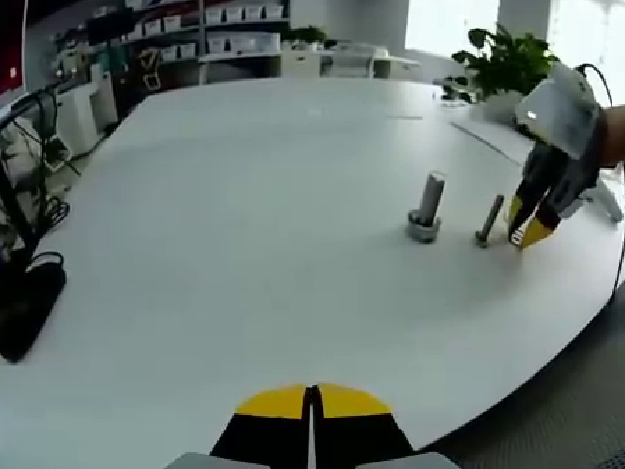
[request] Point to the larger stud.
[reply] (428, 203)
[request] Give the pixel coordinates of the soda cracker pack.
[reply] not in view
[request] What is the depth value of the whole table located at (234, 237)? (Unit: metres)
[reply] 0.28 metres
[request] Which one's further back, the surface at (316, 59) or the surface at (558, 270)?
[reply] the surface at (316, 59)
